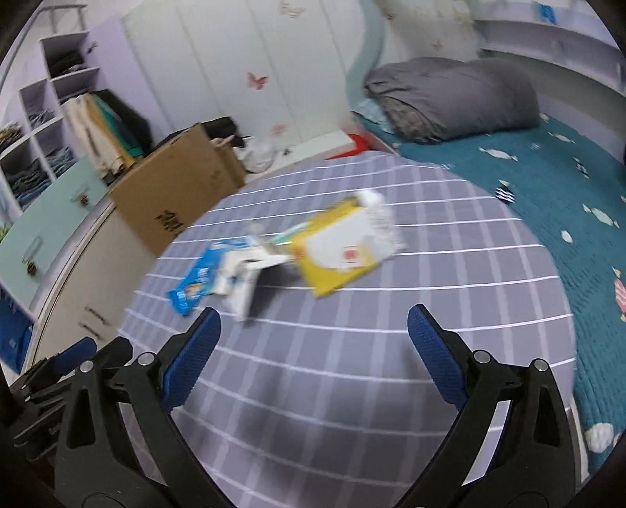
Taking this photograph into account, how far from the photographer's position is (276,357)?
0.181 metres

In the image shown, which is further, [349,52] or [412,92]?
[349,52]

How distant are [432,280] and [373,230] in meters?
0.068

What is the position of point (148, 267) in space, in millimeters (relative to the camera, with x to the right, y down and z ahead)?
(-798, 128, 961)

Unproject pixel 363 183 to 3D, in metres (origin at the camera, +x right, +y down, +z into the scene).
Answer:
(0.068, -0.078, 0.317)

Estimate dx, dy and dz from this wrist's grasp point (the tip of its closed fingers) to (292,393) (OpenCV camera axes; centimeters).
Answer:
(-1.7, 7.8, 2.5)

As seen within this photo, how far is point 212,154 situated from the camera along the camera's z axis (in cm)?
100.9

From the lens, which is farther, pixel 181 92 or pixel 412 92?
pixel 181 92

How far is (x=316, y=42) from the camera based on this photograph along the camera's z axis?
1.058m

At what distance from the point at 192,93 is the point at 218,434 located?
1604 millimetres

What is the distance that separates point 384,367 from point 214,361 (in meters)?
0.153

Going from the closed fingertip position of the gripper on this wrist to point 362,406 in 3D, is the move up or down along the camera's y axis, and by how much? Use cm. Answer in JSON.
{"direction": "down", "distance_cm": 7.6}

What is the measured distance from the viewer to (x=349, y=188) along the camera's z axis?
1.047 ft

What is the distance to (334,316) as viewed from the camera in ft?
0.634

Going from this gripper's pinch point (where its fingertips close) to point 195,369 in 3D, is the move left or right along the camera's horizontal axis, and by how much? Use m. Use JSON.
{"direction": "left", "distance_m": 0.048}

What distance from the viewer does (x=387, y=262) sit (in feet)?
0.703

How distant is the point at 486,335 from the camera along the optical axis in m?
0.132

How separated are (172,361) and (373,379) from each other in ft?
0.433

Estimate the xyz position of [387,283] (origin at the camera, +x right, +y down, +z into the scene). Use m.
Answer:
(0.063, 0.036, 0.198)

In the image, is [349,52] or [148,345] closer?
[148,345]

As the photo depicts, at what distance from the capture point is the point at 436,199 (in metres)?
0.246

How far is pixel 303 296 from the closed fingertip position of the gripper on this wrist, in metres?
0.093

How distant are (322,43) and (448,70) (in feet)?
2.397

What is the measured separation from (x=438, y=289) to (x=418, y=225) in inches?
3.11

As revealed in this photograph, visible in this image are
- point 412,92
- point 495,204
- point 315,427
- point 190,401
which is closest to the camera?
point 315,427

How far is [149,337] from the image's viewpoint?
240mm

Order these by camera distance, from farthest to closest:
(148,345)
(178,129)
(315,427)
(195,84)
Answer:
(178,129)
(195,84)
(148,345)
(315,427)
